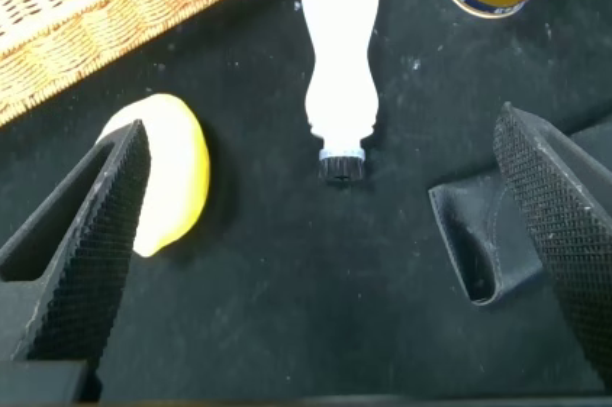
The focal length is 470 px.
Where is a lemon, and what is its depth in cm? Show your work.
Location: (174, 173)
Opposite edges: (139, 102), (183, 235)
Span in pixels = sqrt((183 - 139)^2 + (235 - 102)^2) = 140 px
Physical span ≈ 7.8 cm
Depth = focal length * physical span / span in pixels = 470 * 7.8 / 140 = 26.2 cm
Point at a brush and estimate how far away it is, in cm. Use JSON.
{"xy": [338, 45], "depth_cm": 28.9}
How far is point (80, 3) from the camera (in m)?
0.249
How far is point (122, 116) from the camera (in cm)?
26.1
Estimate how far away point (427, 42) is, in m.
0.323
